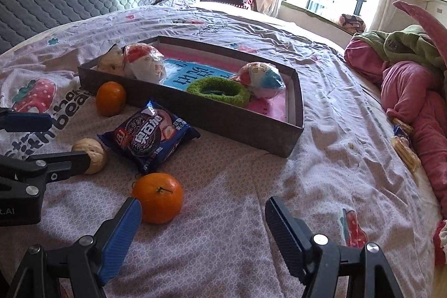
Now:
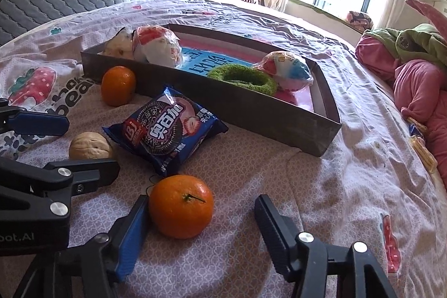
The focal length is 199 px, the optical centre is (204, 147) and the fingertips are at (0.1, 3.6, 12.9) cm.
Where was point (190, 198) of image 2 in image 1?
[162, 190]
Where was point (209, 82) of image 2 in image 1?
[185, 96]
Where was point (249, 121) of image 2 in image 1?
[221, 128]
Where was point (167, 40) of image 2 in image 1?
[151, 58]
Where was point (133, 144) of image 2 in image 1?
[122, 148]
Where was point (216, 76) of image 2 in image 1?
[194, 89]
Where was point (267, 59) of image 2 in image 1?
[243, 70]
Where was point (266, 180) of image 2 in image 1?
[231, 177]
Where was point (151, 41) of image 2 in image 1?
[138, 59]
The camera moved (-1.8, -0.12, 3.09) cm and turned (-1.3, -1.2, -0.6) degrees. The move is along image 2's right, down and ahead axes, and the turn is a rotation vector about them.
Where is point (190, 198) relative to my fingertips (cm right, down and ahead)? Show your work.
Same point in image 1: (162, 190)
Lens distortion: small
Without the rotation = (162, 190) rotated by (1.3, 1.2, 0.6) degrees = (166, 185)
Parallax in x = 166 - 190 = -24 px
Pixels from centre = 166 - 204 = -38 px
Depth = (focal length * move right - pixels from centre * move ahead) / parallax = (199 * (-1.8) - (-38) * 3.09) / (-24) = (-358.2 - (-117.42)) / (-24) = -240.78 / (-24) = 10.0 cm
Right of the camera = (x - centre x) * depth / focal length = (190 - 204) * 10.0 / 199 = -0.7 cm
Down from the camera = (y - centre y) * depth / focal length = (198 - 147) * 10.0 / 199 = 2.6 cm
From the fingertips = (right, down, depth) - fingertips = (-0.7, 2.6, 10.0) - (0.1, 3.6, 12.9) = (-0.8, -1.0, -2.9) cm
Between the fingers? maybe
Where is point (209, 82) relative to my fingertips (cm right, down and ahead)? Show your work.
Same point in image 1: (185, 96)
Lens distortion: small
Without the rotation = (185, 96) rotated by (1.3, 1.2, 0.6) degrees = (190, 91)
Parallax in x = 190 - 209 = -19 px
Pixels from centre = 190 - 204 = -14 px
Depth = (focal length * move right - pixels from centre * move ahead) / parallax = (199 * (-1.8) - (-14) * 3.09) / (-19) = (-358.2 - (-43.26)) / (-19) = -314.94 / (-19) = 16.6 cm
Right of the camera = (x - centre x) * depth / focal length = (209 - 204) * 16.6 / 199 = 0.4 cm
Down from the camera = (y - centre y) * depth / focal length = (82 - 147) * 16.6 / 199 = -5.4 cm
From the fingertips = (right, down, depth) - fingertips = (0.4, -5.4, 16.6) - (0.1, 3.6, 12.9) = (0.3, -9.0, 3.7) cm
Between the fingers? no
